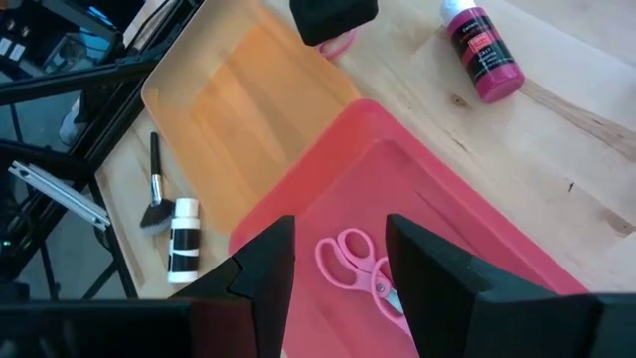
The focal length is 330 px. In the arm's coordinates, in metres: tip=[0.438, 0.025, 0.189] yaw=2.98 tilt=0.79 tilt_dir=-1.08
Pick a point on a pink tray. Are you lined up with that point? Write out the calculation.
Pink tray: pixel (436, 215)
Going straight down, the gripper lands at: (451, 247)
Gap right in the image ≈ -0.009 m
Gap up in the image ≈ 0.027 m
Image right, in the arm's axes = (cos(yaw), sin(yaw)) = (cos(2.98), sin(2.98)) = (-0.987, 0.161)
Image up, in the arm's axes = (-sin(yaw), cos(yaw)) = (-0.161, -0.987)
Move = gap right · image right + gap up · image up = -0.009 · (-0.987, 0.161) + 0.027 · (-0.161, -0.987) = (0.005, -0.028) m
New position = tip + move = (0.438, 0.025) + (0.005, -0.028) = (0.443, -0.003) m
Distance to move = √(0.005² + (-0.028)²) = 0.028 m
Lined up (within 0.02 m)? 0.028 ≥ 0.02, so no
